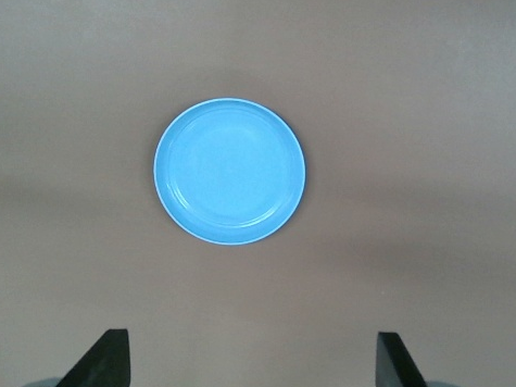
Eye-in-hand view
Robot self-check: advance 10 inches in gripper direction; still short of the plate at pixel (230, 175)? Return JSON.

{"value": true}

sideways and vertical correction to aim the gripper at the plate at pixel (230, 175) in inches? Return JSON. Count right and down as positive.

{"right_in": -2.3, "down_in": -1.1}

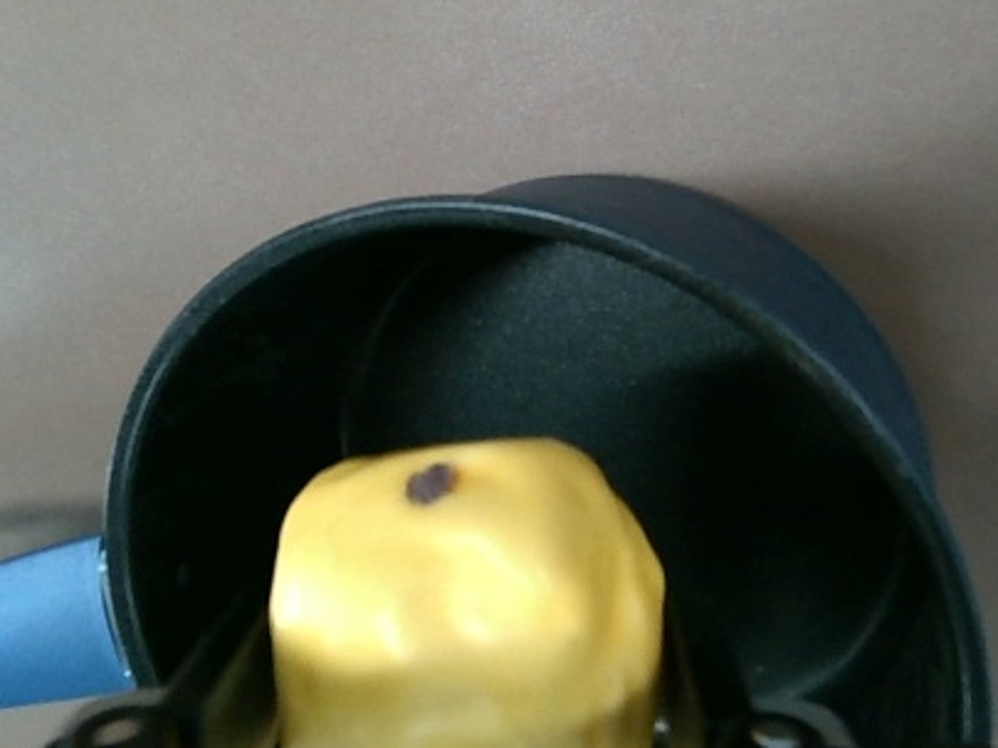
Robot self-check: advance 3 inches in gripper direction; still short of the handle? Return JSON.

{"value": true}

